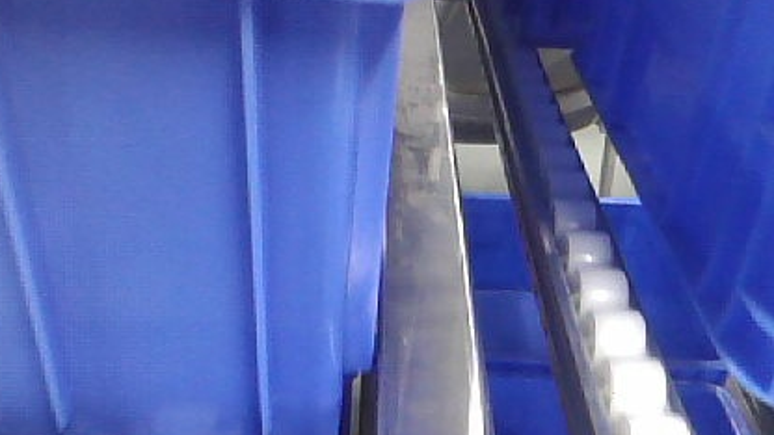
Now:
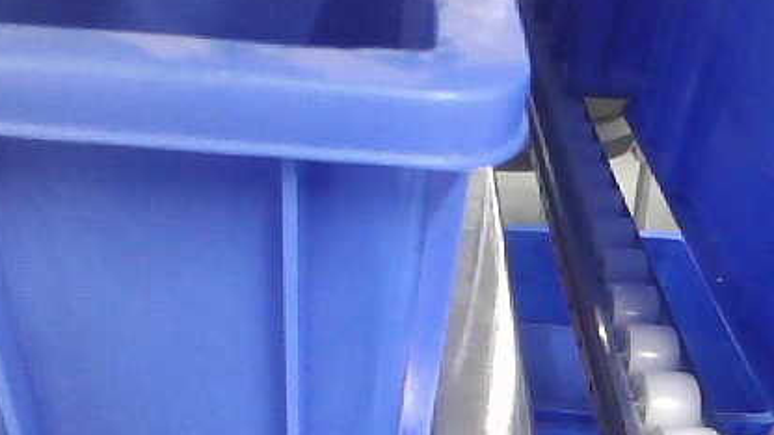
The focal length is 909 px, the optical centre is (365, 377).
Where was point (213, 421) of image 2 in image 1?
[192, 260]
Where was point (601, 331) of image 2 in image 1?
[545, 243]
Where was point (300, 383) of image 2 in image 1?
[263, 220]
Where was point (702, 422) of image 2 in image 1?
[632, 312]
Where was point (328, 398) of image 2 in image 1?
[287, 235]
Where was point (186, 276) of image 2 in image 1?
[166, 122]
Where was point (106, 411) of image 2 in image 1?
[103, 254]
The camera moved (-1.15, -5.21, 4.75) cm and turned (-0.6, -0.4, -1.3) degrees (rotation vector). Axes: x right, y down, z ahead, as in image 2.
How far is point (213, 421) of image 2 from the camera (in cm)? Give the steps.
Same point in image 1: (192, 260)
Lens distortion: small
Corrected for the turn = (192, 260) rotated by (0.6, 0.4, 1.3) degrees = (201, 247)
Disparity in y = 247 - 421 = -174 px
Pixels from centre = 247 - 377 = -130 px
Depth = (focal length × move down - pixels from centre × move ahead) / disparity = (909 × (-5.21) - (-130) × 4.75) / (-174) = (-4735.89 - (-617.5)) / (-174) = -4118.39 / (-174) = 23.7 cm
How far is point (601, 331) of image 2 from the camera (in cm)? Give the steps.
Same point in image 1: (545, 243)
Lens distortion: small
Corrected for the turn = (545, 243) rotated by (0.6, 0.4, 1.3) degrees = (555, 237)
Disparity in y = 237 - 331 = -94 px
Pixels from centre = 237 - 377 = -140 px
Depth = (focal length × move down - pixels from centre × move ahead) / disparity = (909 × (-5.21) - (-140) × 4.75) / (-94) = (-4735.89 - (-665)) / (-94) = -4070.89 / (-94) = 43.3 cm
